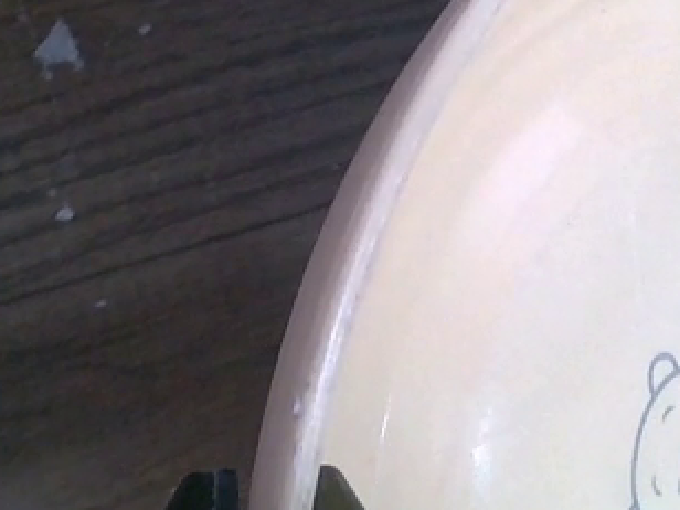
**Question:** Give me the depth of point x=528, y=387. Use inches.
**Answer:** 5.1 inches.

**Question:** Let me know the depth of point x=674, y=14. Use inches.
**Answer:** 5.2 inches.

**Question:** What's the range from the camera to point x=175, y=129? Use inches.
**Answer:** 11.3 inches.

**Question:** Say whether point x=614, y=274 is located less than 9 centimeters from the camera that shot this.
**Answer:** No.

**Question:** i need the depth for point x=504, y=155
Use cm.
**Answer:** 12.1 centimeters.

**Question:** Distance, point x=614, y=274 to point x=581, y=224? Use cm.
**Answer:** 1.1 centimeters.

